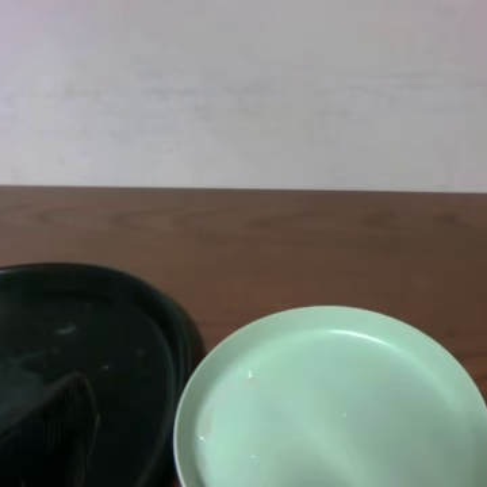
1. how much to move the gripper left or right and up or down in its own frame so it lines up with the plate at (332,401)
right 21 mm and down 149 mm
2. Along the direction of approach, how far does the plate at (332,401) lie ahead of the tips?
153 mm
